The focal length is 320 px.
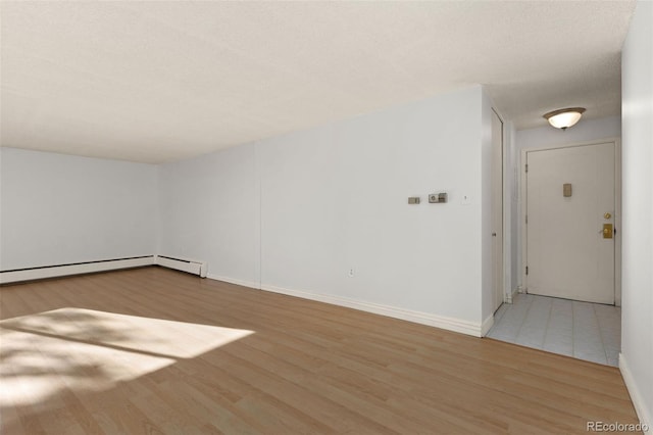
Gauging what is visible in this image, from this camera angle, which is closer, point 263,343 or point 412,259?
point 263,343

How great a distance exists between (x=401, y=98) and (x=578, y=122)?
2.71 metres

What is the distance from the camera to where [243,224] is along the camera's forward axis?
5770mm

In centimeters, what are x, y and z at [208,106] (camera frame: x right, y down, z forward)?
(-140, -131, 382)

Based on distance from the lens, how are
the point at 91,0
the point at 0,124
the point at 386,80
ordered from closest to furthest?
the point at 91,0
the point at 386,80
the point at 0,124

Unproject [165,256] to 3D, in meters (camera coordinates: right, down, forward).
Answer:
(-3.82, 0.93, 7.67)

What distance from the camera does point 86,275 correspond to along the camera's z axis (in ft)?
22.0

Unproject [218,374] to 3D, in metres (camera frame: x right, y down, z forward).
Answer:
(-0.84, 1.22, 2.52)

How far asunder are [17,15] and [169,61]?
0.91 meters

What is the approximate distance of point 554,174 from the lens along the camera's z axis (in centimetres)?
464

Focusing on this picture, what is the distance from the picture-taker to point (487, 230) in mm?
3512

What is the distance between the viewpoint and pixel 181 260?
23.1 ft

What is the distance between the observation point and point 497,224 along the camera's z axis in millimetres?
4148

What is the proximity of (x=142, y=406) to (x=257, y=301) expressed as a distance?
2.56 metres

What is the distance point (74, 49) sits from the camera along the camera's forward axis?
8.01 ft

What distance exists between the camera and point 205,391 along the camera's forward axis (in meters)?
2.26

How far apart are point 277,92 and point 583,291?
189 inches

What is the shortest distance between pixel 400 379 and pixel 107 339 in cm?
286

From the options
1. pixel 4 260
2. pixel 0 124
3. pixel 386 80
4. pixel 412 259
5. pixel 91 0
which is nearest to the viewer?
pixel 91 0

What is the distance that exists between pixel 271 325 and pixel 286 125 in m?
2.71

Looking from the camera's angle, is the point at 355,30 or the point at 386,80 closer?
the point at 355,30

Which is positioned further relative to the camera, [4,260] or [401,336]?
[4,260]

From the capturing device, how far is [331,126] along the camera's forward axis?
14.7 feet
